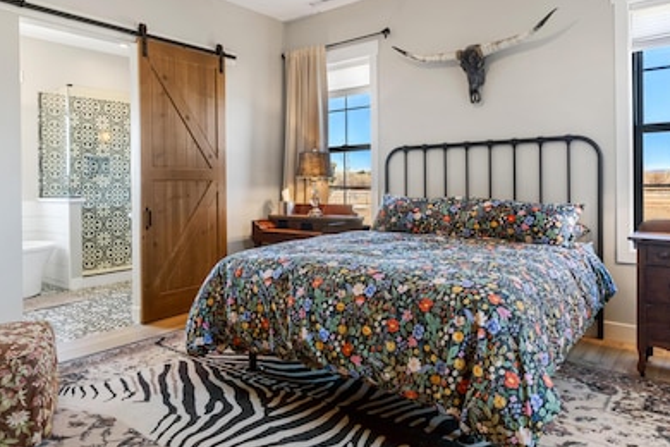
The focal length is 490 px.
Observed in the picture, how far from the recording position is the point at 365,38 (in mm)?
4590

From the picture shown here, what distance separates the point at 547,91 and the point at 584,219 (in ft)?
3.25

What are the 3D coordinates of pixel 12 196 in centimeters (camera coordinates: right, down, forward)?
(-220, -19, 334)

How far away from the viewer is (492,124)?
3903 mm

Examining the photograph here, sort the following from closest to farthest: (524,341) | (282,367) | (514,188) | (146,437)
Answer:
(524,341) < (146,437) < (282,367) < (514,188)

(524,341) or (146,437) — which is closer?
(524,341)

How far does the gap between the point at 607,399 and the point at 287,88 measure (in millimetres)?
3953

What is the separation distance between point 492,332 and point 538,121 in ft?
7.91

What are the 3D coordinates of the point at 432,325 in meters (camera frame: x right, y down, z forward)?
(0.39, 0.40, 1.98)

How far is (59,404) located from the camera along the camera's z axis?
8.33 ft

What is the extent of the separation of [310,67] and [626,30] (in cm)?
279

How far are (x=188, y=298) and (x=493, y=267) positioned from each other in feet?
9.96

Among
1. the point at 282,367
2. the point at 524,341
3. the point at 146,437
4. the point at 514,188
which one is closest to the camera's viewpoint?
the point at 524,341

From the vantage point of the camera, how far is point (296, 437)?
2.23 meters

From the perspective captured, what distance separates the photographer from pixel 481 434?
5.99 ft

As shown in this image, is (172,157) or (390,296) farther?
(172,157)

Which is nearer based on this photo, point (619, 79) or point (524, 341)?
point (524, 341)

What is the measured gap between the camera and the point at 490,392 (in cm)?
181

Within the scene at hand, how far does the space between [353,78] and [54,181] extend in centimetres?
365

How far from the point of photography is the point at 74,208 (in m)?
5.37

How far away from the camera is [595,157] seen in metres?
3.46

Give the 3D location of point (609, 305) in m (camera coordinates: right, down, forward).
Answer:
(1.94, 0.57, 3.50)

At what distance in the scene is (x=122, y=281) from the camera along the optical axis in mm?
5864
